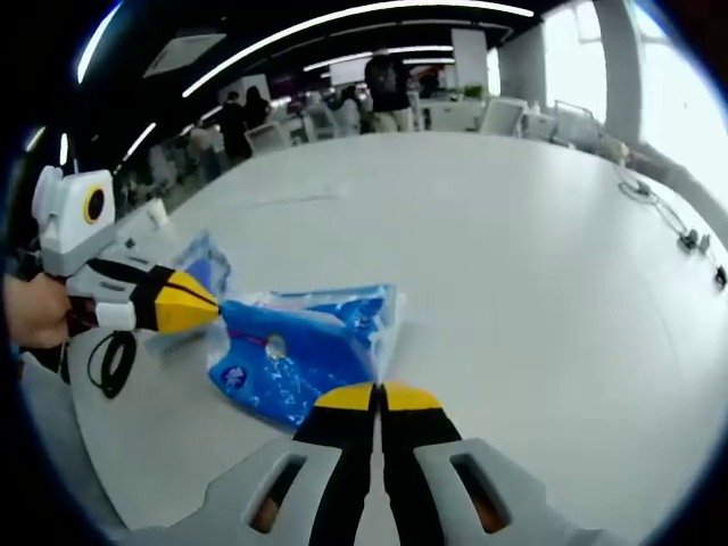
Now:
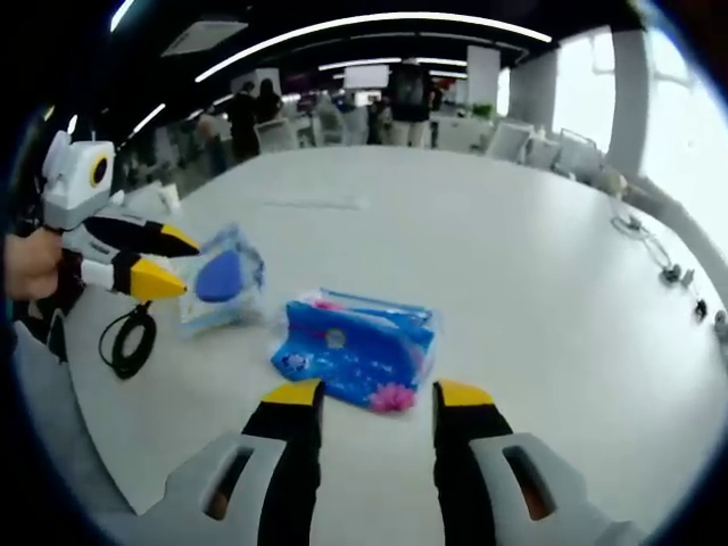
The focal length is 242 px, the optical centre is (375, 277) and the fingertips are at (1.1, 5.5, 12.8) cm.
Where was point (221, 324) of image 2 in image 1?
[188, 337]
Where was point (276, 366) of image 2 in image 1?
[216, 383]
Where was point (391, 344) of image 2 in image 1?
[337, 344]
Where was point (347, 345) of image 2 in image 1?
[288, 351]
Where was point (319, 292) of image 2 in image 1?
[268, 296]
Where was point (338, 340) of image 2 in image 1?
[278, 347]
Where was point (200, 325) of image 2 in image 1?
[170, 340]
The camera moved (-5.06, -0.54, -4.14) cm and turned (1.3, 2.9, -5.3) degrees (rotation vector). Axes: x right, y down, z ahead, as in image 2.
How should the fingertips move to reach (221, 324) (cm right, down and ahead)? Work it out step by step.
Match in image 1: (188, 337)
Lens distortion: too large to triangulate
Estimated depth ≈ 22.6 cm
Right of the camera ≈ -17.2 cm
Down from the camera ≈ 5.2 cm
From the fingertips = (right, down, depth) - fingertips = (-17.2, 5.2, 22.6) - (1.1, 5.5, 12.8) = (-18.3, -0.3, 9.8) cm
Between the fingers? no
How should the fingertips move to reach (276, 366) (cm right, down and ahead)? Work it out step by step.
Match in image 1: (216, 383)
Lens distortion: too large to triangulate
Estimated depth ≈ 18.9 cm
Right of the camera ≈ -8.6 cm
Down from the camera ≈ 7.9 cm
From the fingertips = (right, down, depth) - fingertips = (-8.6, 7.9, 18.9) - (1.1, 5.5, 12.8) = (-9.7, 2.4, 6.1) cm
Between the fingers? no
